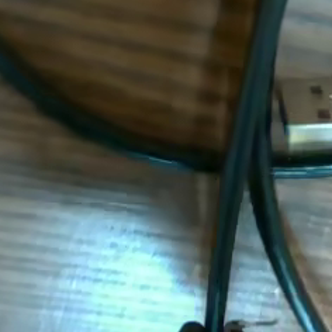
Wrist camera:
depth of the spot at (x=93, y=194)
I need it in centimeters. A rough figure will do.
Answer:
about 10cm
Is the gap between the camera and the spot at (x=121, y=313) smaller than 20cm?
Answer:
yes
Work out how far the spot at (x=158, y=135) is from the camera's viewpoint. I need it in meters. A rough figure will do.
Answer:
about 0.09m
